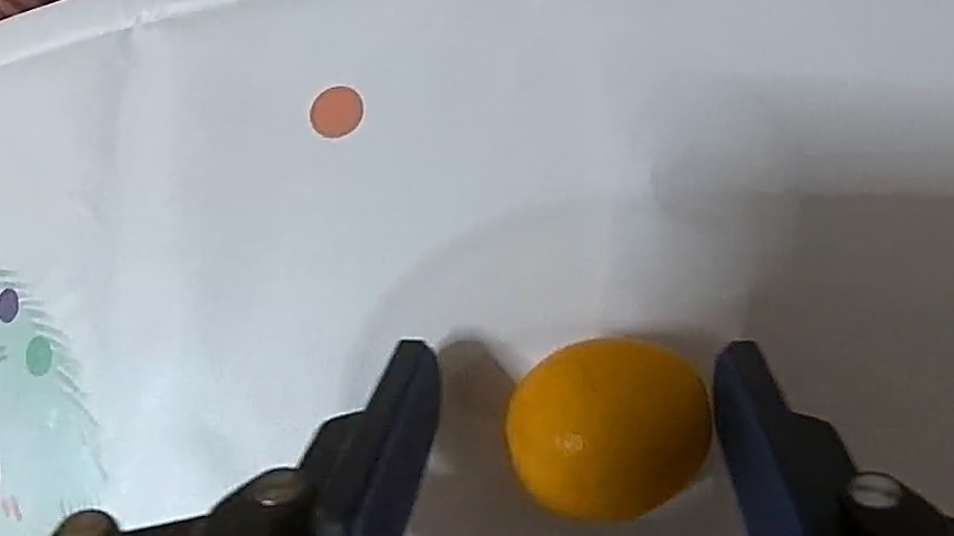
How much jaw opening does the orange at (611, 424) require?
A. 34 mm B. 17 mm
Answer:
A
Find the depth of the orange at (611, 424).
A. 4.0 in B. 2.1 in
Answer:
A
